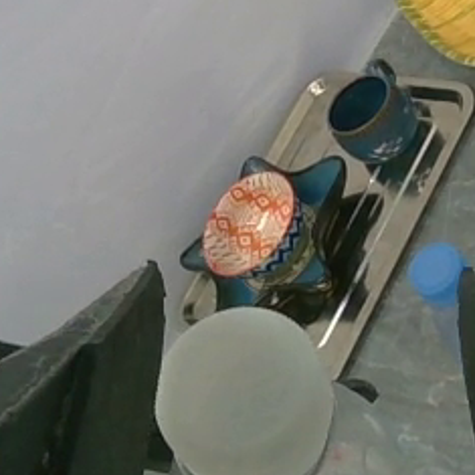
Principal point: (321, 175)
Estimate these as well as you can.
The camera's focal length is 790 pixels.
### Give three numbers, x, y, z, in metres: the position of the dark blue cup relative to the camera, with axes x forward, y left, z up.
(0.817, -0.053, 0.065)

